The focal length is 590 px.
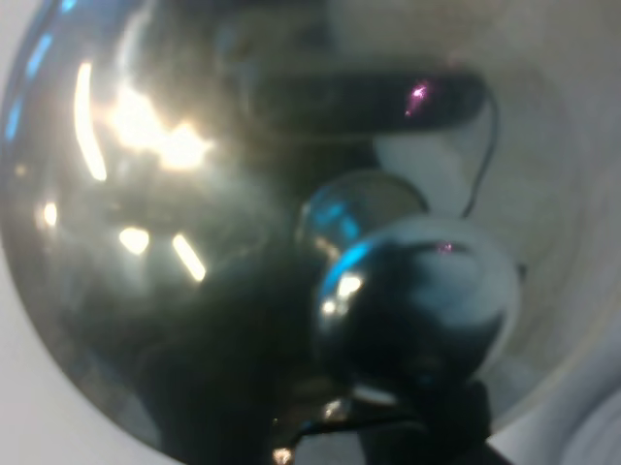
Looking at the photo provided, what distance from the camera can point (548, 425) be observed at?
0.240m

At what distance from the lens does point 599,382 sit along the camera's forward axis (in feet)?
0.783

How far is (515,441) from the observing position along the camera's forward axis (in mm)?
240

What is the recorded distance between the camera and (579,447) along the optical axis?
9.62 inches

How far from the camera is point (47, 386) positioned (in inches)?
8.75
